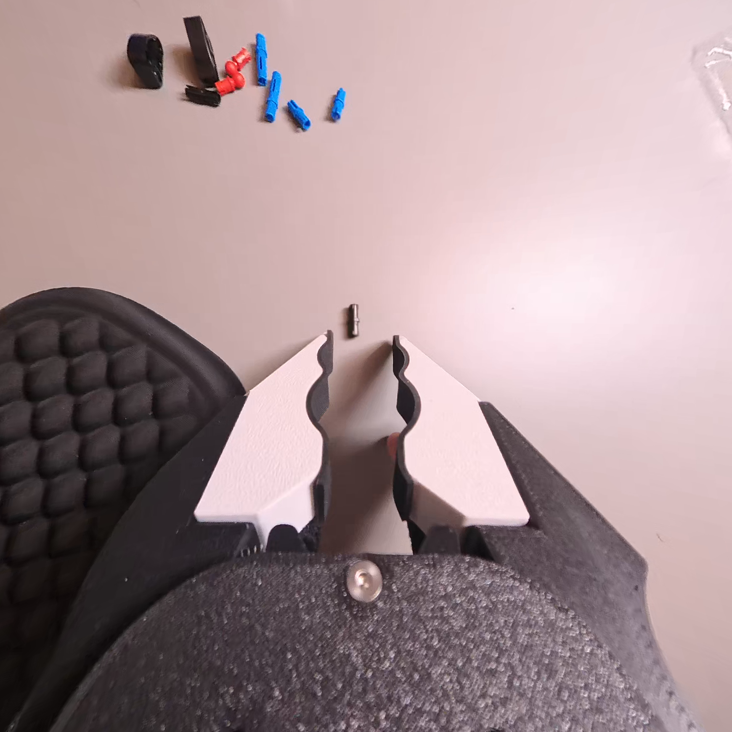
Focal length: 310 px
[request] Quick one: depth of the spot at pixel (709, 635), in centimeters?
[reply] About 16.0 cm
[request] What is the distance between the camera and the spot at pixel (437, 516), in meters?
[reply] About 0.068 m
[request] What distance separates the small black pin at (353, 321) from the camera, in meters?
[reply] About 0.154 m
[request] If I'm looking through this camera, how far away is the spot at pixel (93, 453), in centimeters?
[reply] About 12.6 cm
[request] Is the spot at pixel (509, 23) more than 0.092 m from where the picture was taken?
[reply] Yes
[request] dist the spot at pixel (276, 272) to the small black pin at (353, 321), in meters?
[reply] About 0.047 m
